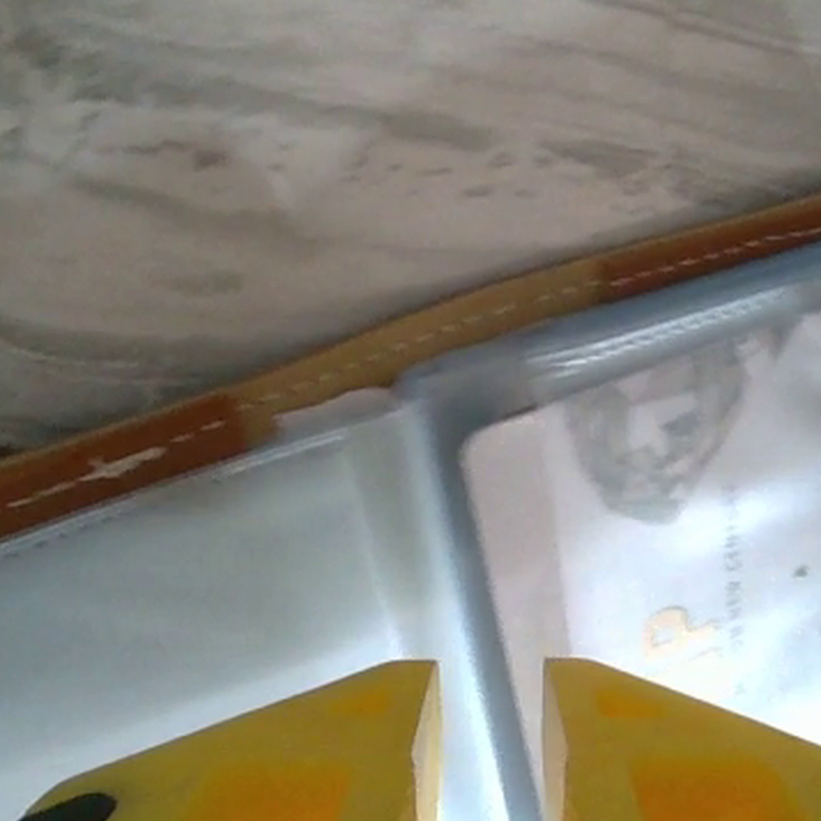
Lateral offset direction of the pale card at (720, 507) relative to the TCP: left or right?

right

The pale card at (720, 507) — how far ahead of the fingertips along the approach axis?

2.9 centimetres

